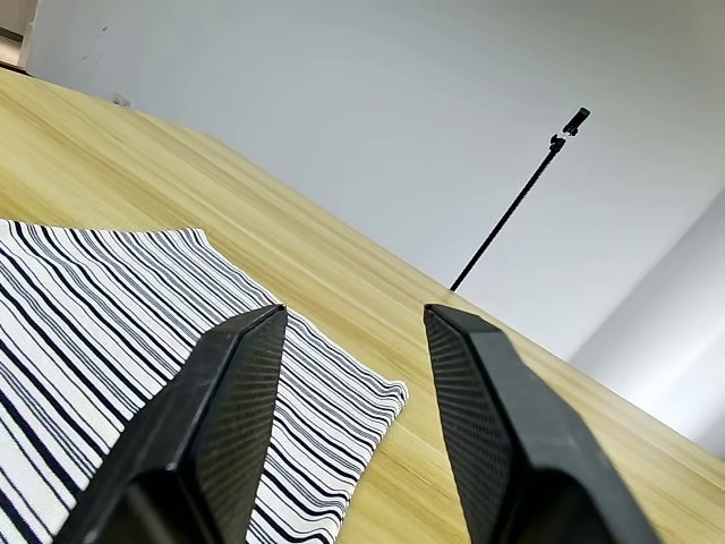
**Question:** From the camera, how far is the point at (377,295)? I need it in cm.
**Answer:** 52

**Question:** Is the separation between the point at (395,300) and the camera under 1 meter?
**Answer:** yes

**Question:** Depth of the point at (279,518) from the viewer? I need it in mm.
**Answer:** 165

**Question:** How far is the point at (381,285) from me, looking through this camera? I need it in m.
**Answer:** 0.57

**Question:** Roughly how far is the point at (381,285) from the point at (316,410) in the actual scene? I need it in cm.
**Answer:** 35

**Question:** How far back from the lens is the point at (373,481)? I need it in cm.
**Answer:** 22

